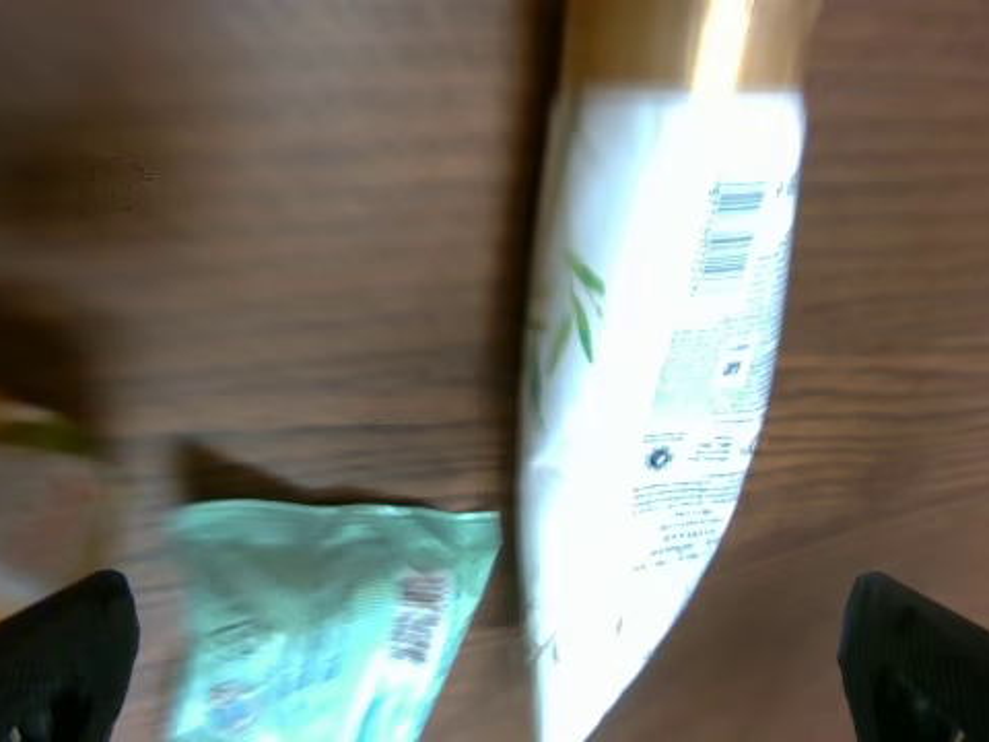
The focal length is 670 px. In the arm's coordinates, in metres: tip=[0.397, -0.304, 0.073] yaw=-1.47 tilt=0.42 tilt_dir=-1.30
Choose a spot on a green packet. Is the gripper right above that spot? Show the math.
Green packet: pixel (334, 590)
Going straight down, the gripper lands at: (344, 402)
Error right in the image ≈ -0.009 m
Error up in the image ≈ -0.038 m
Image right, in the arm's axes = (cos(yaw), sin(yaw)) = (cos(-1.47), sin(-1.47)) = (0.101, -0.995)
Image up, in the arm's axes = (-sin(yaw), cos(yaw)) = (0.995, 0.101)
Move = error right × image right + error up × image up = -0.009 × (0.101, -0.995) + (-0.038) × (0.995, 0.101) = (-0.039, 0.005) m
New position = tip + move = (0.397, -0.304) + (-0.039, 0.005) = (0.358, -0.299) m
Distance to move = √((-0.039)² + 0.005²) = 0.039 m
Lined up (within 0.02 m)? 0.039 ≥ 0.02, so no
